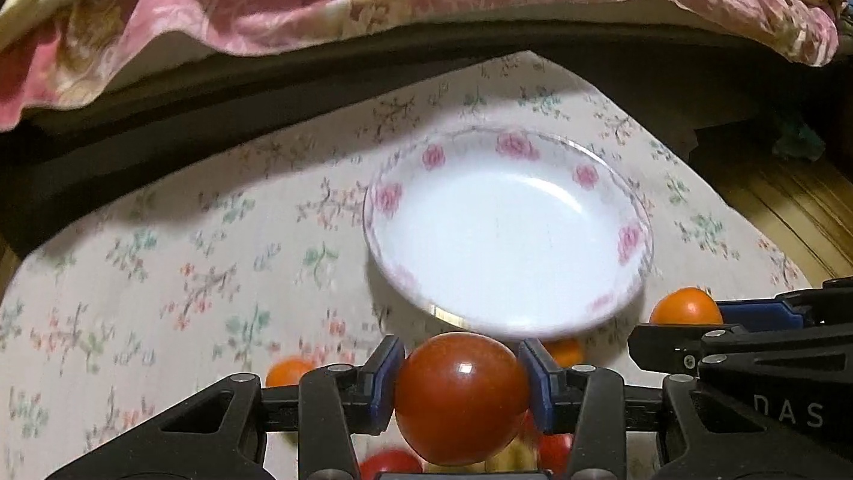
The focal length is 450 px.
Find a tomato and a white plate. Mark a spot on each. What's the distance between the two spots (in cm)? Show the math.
Tomato: pixel (391, 460), depth: about 17.9 cm
White plate: pixel (507, 233), depth: about 30.2 cm
Offset in the image plane: about 11.9 cm
Depth offset = 30.2 - 17.9 = 12.3 cm
Distance = sqrt(offset in the image plane^2 + depth offset^2) = sqrt(11.9^2 + 12.3^2) = 17.1 cm
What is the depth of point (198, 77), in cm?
29.9
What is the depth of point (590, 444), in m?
0.071
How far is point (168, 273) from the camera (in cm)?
25.4
